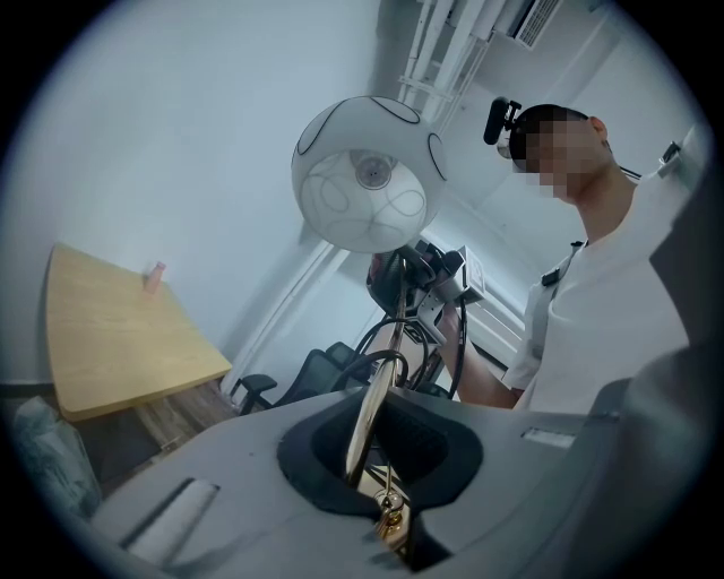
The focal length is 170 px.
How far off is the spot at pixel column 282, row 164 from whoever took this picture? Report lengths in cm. The depth is 92.5 cm.
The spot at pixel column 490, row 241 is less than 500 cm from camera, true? Yes
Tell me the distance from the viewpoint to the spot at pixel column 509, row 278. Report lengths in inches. 75.4 in, roughly.
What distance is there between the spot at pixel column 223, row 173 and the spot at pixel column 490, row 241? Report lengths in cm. It comes to 271.6 cm.
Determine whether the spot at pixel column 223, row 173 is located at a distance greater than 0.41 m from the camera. Yes
